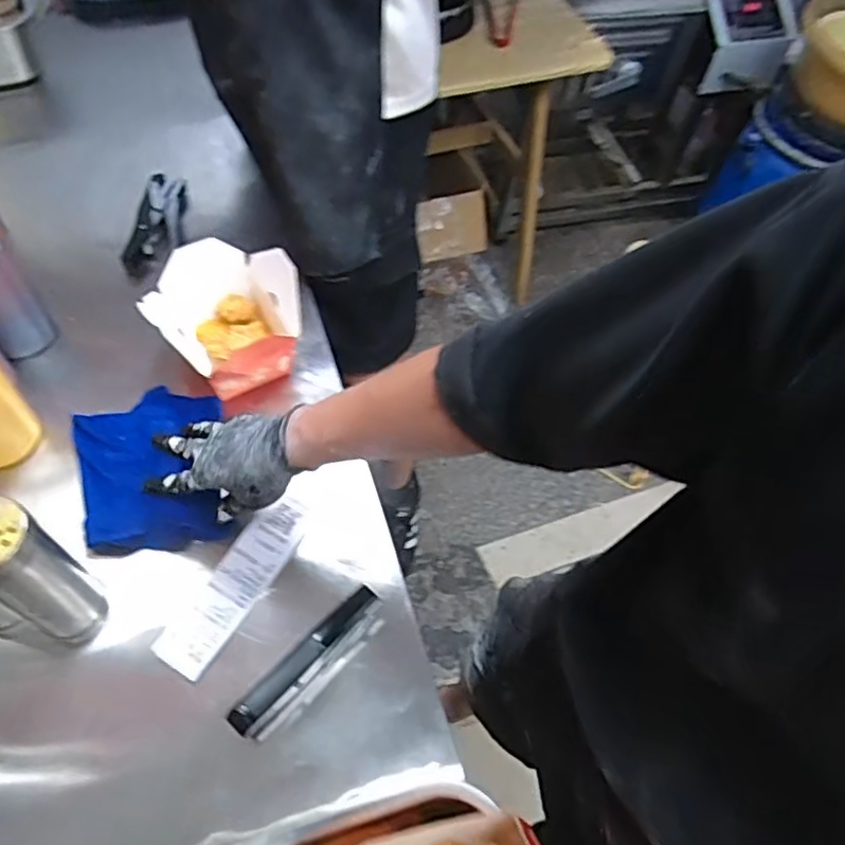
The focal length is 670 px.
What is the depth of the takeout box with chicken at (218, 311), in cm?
78.7
